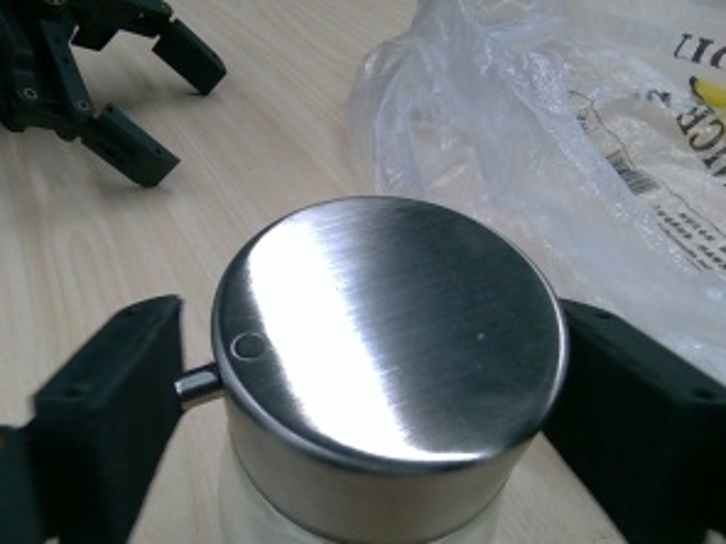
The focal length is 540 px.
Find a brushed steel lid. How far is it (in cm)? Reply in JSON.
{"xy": [388, 322], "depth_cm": 6.6}
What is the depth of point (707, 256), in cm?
23.7
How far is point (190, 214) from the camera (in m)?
0.257
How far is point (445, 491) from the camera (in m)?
0.057
